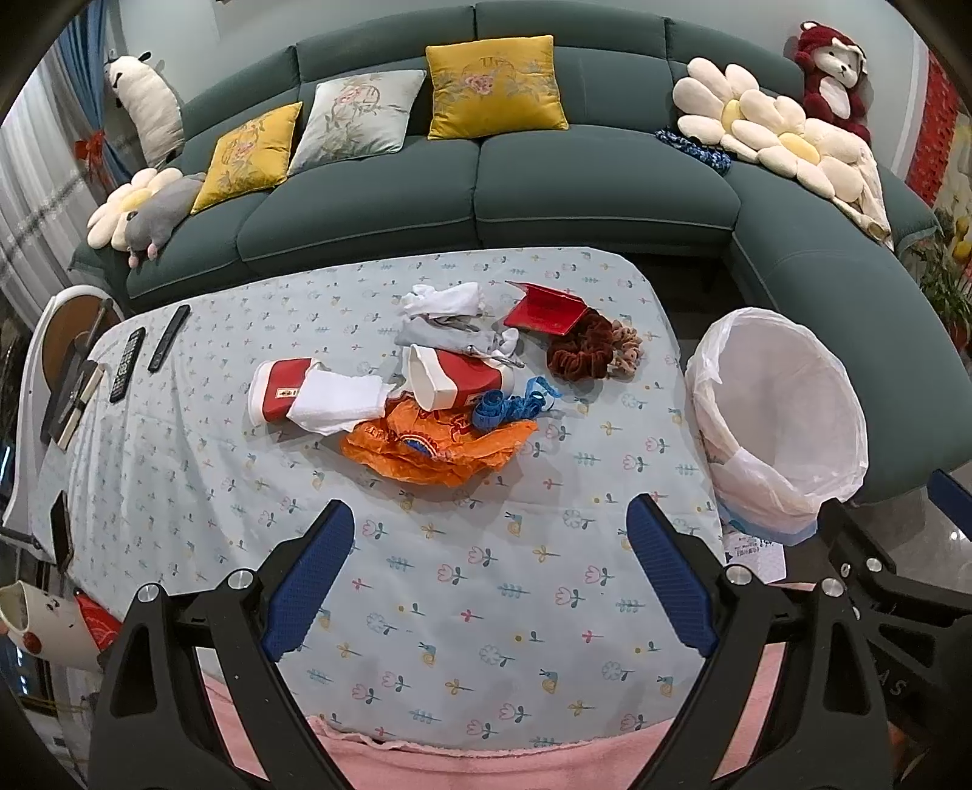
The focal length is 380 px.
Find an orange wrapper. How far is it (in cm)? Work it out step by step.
Position in the image: (413, 445)
Edge pixels: (429, 483), (444, 409)
Apparent size = √((444 − 429)² + (483 − 409)²) = 76 px
True size ≈ 6.4 cm
Depth = focal length × true size ÷ apparent size = 380 × 6.4 ÷ 76 = 32.0 cm
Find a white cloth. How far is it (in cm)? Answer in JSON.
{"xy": [332, 401], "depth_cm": 33.5}
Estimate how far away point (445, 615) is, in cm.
26.2
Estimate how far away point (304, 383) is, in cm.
35.0
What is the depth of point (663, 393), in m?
0.36
